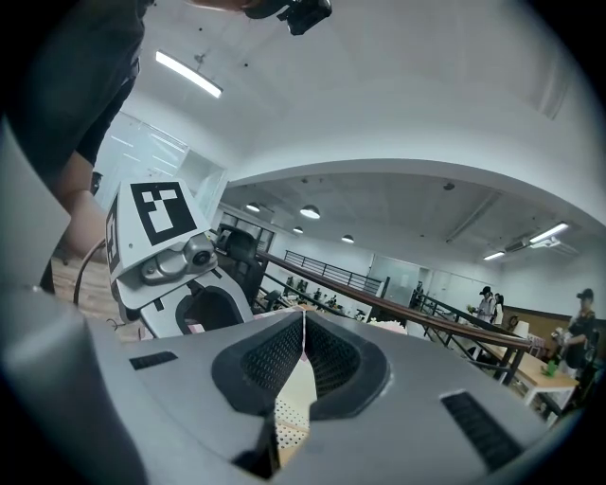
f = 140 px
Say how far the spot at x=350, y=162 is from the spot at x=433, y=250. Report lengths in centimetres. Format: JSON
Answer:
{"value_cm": 554.7}
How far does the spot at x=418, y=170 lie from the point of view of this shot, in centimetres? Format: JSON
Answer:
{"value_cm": 98.9}
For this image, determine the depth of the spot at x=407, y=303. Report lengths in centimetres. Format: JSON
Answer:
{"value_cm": 526.8}
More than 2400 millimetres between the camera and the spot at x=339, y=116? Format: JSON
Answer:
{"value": false}
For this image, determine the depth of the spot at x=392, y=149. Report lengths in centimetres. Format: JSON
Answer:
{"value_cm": 104.0}
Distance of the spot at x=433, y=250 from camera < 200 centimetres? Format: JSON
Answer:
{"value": false}
